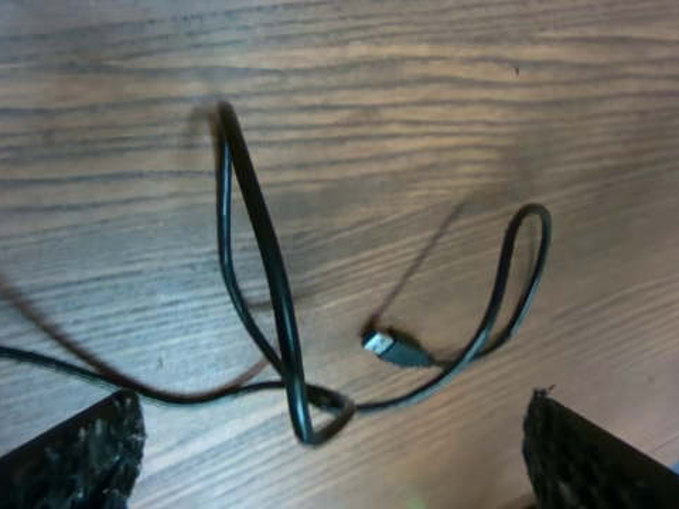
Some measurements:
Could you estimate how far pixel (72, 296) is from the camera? I'd say 170 millimeters.
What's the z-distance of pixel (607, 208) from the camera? I'd estimate 274 millimeters.
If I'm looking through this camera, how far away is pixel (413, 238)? Approximately 224 millimeters.
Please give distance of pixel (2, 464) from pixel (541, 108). About 239 millimeters, straight-line.
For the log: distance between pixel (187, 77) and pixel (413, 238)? They're about 123 millimeters apart.
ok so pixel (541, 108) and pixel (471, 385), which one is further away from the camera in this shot Pixel (471, 385) is deeper.
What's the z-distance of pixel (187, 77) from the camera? 157 millimeters.
